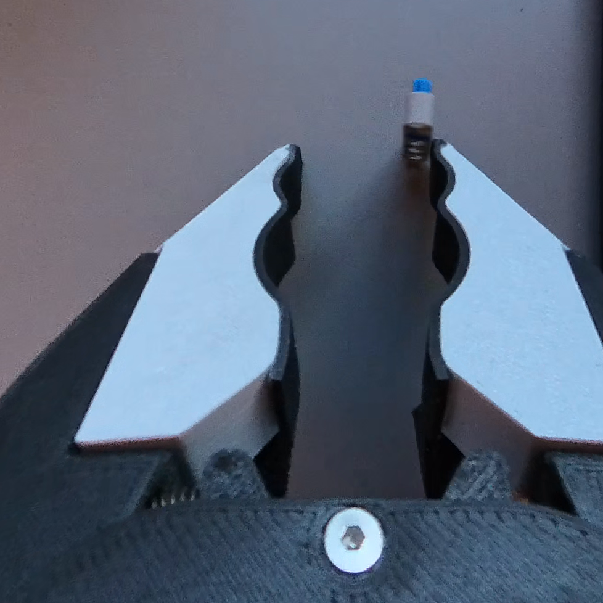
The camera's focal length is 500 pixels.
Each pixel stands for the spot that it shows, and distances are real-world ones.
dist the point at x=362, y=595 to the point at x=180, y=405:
3.4 centimetres.
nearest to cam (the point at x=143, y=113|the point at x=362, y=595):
The point at x=362, y=595.
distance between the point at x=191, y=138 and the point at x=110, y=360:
9.4 centimetres.
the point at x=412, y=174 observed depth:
14.8 centimetres.
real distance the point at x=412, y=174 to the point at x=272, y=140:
4.6 centimetres.
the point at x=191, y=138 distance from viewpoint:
15.4 centimetres.
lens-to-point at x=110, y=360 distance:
8.2 centimetres.
